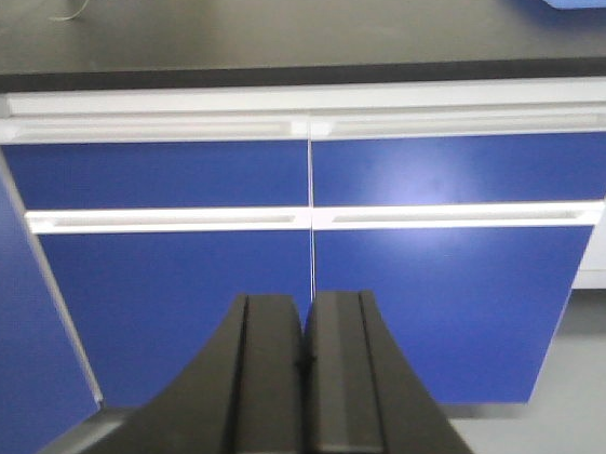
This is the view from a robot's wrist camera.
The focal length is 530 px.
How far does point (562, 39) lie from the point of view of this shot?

23.5 inches

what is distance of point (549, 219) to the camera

28.2 inches

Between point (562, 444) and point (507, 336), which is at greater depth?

point (562, 444)

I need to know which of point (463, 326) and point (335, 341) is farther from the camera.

point (463, 326)

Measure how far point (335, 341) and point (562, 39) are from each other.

24.4 inches

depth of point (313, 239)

28.8 inches

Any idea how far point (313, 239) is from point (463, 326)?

11.8 inches

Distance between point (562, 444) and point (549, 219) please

23.4 inches

